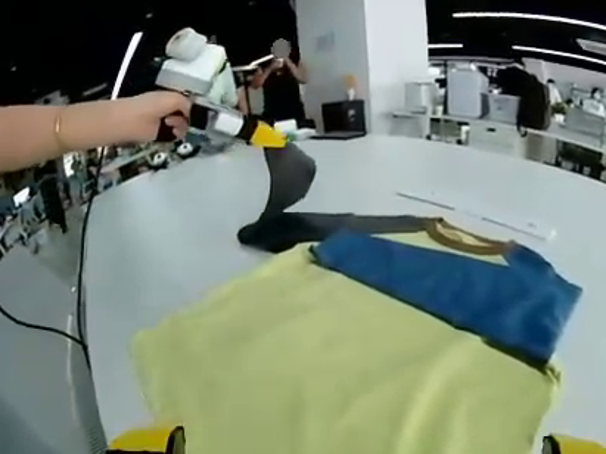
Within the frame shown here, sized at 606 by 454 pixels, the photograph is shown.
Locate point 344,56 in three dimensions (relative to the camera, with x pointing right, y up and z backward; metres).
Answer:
(0.326, 1.743, -2.807)

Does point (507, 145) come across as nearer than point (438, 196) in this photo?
No

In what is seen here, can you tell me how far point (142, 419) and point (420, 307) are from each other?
0.933ft

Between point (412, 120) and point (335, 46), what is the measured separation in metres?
1.110

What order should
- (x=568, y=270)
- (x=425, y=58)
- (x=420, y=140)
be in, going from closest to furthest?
1. (x=568, y=270)
2. (x=420, y=140)
3. (x=425, y=58)

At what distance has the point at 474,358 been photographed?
20.9cm

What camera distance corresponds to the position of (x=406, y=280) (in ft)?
1.058

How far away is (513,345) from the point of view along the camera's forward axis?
0.675 ft

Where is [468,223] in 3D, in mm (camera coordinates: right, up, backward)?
(255, 14, -440)

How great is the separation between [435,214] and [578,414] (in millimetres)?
387

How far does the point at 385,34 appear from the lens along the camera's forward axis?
2.614m

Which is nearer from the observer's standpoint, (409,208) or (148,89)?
(148,89)

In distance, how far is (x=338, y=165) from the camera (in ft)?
2.833

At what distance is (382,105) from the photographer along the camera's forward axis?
2849mm

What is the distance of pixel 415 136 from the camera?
2951mm

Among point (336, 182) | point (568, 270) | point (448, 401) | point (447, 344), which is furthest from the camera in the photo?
point (336, 182)

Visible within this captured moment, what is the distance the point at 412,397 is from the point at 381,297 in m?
0.127

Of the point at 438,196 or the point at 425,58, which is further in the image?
the point at 425,58

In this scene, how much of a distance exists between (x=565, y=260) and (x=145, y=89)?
579 millimetres

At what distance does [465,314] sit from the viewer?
257mm

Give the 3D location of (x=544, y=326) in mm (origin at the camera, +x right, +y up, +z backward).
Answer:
(220, -83, -212)

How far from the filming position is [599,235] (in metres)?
0.359

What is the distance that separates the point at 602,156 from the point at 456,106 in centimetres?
167.6
